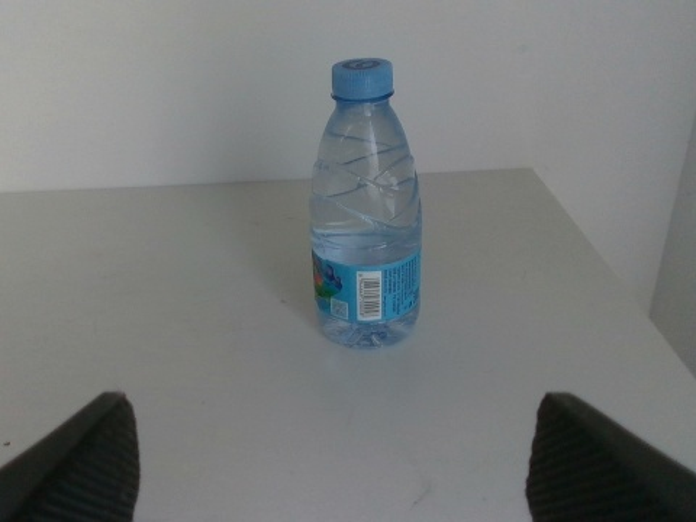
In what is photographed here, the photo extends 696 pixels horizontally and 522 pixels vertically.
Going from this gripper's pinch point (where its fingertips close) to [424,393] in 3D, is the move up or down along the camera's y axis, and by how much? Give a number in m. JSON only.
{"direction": "down", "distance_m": 0.042}

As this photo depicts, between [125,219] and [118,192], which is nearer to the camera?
[125,219]

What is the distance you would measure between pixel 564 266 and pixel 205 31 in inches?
13.95

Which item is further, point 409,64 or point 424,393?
point 409,64

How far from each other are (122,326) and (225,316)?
69 mm

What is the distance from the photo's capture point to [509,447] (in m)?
0.331

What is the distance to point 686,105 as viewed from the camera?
0.613 meters

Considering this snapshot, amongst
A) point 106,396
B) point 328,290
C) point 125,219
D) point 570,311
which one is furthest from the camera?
point 125,219

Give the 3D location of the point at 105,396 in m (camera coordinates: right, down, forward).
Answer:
(-0.041, 0.023, 0.110)

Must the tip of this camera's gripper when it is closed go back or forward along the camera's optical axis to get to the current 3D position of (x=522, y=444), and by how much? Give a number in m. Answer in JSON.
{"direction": "forward", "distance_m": 0.214}

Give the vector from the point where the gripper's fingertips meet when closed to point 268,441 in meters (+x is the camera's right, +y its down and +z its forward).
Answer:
(-0.039, 0.062, 0.220)

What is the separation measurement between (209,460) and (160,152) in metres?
0.377

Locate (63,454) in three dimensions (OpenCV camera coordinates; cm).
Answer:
(-3.9, 2.7, 8.8)

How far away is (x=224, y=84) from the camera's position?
0.591 meters

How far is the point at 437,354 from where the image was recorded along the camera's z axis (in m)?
0.398

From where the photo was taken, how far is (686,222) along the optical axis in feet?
2.097

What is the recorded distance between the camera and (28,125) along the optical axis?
601 millimetres

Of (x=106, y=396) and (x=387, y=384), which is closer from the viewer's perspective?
(x=106, y=396)

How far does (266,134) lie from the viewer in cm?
62.0

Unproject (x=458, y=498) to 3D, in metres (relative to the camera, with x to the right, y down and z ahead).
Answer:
(0.050, 0.108, 0.304)

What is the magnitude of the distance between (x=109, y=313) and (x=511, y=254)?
0.297 meters

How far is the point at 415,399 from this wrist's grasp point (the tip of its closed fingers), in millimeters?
251

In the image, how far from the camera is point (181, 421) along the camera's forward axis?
1.158 feet

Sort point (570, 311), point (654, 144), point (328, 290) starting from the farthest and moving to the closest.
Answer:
point (654, 144) > point (570, 311) > point (328, 290)

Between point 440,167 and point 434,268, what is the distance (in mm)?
185

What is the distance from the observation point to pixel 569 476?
105mm

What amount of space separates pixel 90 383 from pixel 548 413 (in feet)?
1.083
